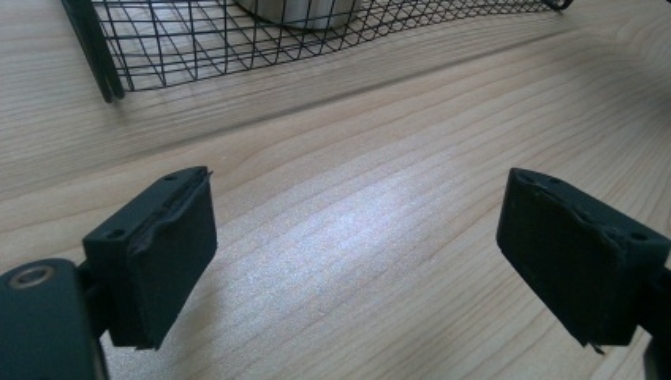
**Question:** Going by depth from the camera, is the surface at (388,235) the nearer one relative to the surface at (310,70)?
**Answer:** yes

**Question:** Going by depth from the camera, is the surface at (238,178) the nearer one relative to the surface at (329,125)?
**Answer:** yes

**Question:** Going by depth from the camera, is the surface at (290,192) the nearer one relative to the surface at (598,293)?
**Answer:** no

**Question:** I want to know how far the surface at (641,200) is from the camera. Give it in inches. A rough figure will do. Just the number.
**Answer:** 7

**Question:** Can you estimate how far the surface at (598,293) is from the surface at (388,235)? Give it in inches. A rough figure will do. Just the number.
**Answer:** 3

